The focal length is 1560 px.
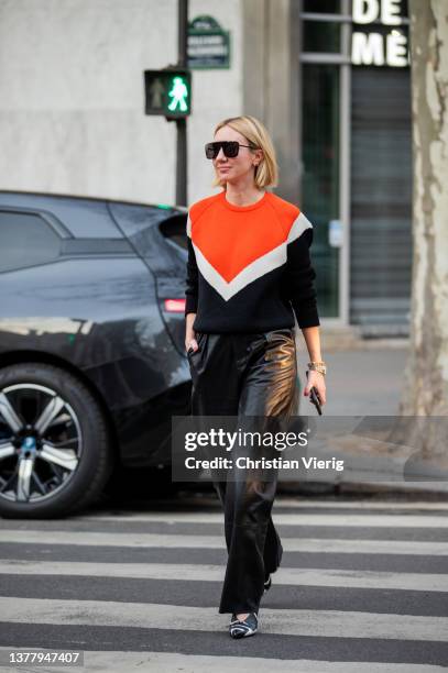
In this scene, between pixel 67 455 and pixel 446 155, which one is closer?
pixel 67 455

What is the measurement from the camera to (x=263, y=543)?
553 centimetres

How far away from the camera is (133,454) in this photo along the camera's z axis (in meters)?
7.93

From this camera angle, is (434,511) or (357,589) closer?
(357,589)

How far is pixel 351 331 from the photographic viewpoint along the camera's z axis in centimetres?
1761

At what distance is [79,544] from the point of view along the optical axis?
737cm

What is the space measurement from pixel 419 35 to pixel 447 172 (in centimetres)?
90

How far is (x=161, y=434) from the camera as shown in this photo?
790cm

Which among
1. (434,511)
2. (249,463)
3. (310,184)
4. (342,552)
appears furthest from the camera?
(310,184)

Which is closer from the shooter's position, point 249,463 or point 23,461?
point 249,463

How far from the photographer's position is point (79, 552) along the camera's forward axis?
717cm

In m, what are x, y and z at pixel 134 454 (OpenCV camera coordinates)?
(-0.45, 0.60, 7.93)

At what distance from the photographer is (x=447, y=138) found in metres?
9.92

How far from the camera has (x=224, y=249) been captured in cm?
558

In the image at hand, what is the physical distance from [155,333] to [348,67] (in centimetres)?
1019

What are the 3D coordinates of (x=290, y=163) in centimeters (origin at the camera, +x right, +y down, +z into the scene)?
(72, -190, 1709)

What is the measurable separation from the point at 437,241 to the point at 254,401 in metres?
4.77

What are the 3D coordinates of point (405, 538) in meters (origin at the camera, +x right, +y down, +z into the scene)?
(0.88, 0.98, 7.56)

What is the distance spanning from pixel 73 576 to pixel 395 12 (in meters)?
12.0

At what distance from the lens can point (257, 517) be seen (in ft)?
18.0

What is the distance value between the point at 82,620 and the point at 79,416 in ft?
7.56

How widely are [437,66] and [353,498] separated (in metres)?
2.84

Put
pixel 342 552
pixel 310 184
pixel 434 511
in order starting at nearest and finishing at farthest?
pixel 342 552
pixel 434 511
pixel 310 184
